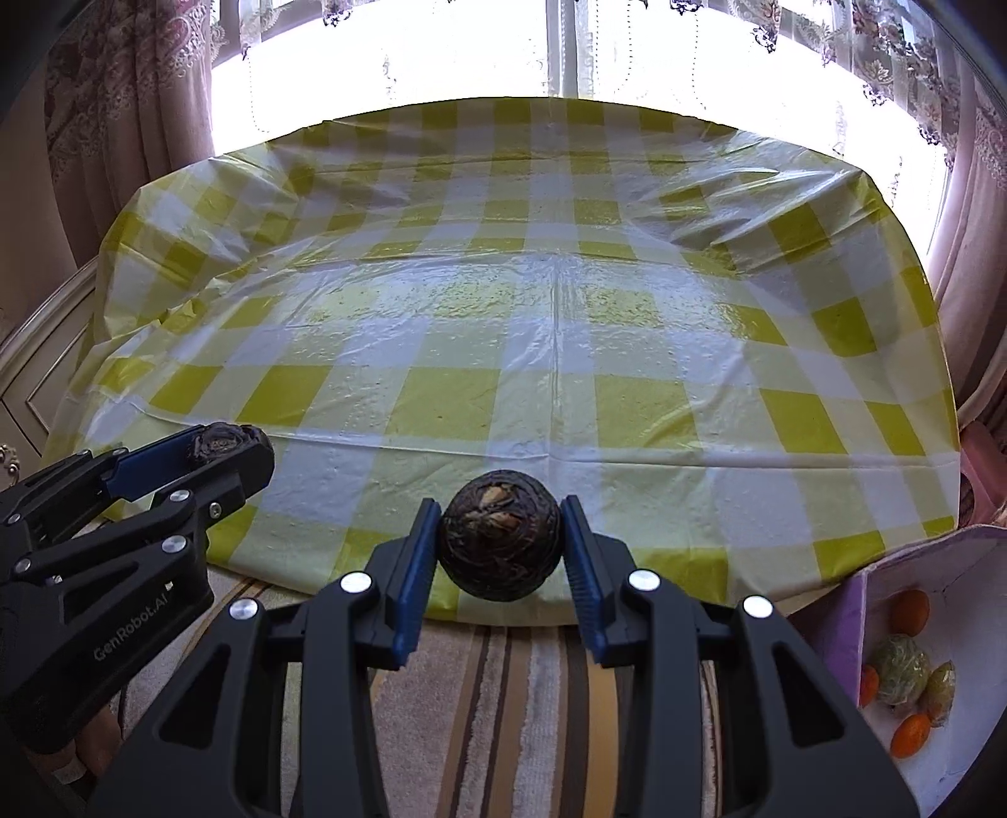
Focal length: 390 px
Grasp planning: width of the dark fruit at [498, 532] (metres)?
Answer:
~0.039 metres.
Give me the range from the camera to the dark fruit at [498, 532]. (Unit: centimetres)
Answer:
~10.3 centimetres.
